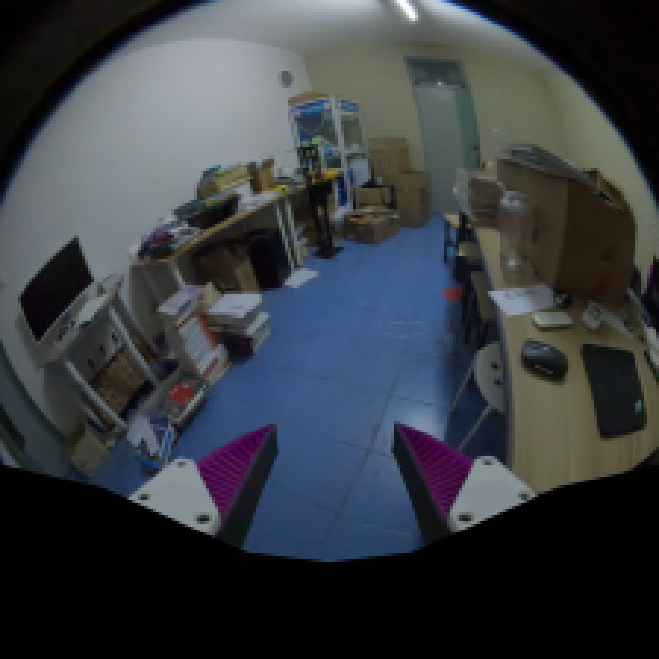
Q: Is it point (148,366) or the chair at (483,383) that's farther from the camera? Answer in a sentence.
A: Comparing how far point (148,366) and the chair at (483,383) are from the camera, the farther is point (148,366).
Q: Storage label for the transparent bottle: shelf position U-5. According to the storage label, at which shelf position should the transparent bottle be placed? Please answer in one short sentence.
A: The transparent bottle should be placed at shelf position U-5.
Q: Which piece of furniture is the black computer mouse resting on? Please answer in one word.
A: Desk
Q: How much further away from here is the blue floor at (325,339) than the dark mouse at (545,360)? Roughly is fine. Answer in a sentence.
A: The camera's distance to the blue floor at (325,339) is greater than its distance to the dark mouse at (545,360) by 1.3 m.
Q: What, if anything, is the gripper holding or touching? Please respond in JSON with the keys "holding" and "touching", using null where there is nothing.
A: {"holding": null, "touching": null}
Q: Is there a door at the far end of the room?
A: Yes, there is.
